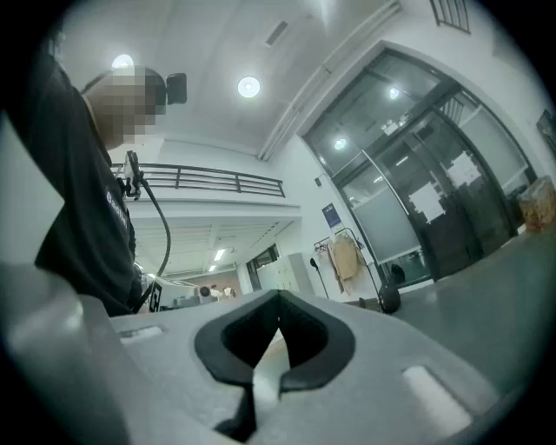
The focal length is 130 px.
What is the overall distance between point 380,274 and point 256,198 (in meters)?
2.97

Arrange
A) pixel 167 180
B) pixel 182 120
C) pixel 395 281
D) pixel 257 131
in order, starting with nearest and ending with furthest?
pixel 395 281 < pixel 167 180 < pixel 182 120 < pixel 257 131

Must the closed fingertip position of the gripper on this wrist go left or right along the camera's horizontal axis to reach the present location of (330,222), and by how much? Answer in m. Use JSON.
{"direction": "right", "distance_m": 1.114}

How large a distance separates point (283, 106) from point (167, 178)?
12.352 feet

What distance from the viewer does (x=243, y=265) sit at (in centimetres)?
673.9

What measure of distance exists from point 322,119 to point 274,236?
4034 millimetres

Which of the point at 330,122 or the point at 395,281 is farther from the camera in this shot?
the point at 330,122

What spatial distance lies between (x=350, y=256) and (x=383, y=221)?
93.7 cm

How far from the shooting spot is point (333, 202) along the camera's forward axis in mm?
2671

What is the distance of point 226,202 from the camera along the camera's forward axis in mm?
2404

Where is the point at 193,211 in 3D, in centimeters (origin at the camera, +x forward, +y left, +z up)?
(200.8, 145.6, 19.8)

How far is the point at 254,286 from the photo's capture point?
630.4 centimetres

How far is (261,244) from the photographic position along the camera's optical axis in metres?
5.33

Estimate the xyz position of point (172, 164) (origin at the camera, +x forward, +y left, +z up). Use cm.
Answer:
(251.1, 256.6, 141.3)

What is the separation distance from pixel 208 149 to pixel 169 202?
2.52 metres

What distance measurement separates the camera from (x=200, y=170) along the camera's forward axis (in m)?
2.76

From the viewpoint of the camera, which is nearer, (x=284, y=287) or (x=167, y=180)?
(x=167, y=180)

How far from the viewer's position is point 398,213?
1863 mm

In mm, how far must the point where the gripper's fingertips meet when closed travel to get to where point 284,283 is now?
3666

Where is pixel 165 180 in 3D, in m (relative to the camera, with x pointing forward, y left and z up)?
(2.235, 2.431, 0.921)

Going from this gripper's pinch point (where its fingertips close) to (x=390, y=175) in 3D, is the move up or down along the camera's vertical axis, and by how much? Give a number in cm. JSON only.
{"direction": "up", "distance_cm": 93.0}

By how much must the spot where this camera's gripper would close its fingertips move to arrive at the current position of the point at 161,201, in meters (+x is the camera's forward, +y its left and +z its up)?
(1.650, 1.963, 0.423)

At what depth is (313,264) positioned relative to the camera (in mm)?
2867

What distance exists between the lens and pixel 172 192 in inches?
75.35

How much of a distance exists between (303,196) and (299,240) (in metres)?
1.17

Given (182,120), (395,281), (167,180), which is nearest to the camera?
(395,281)
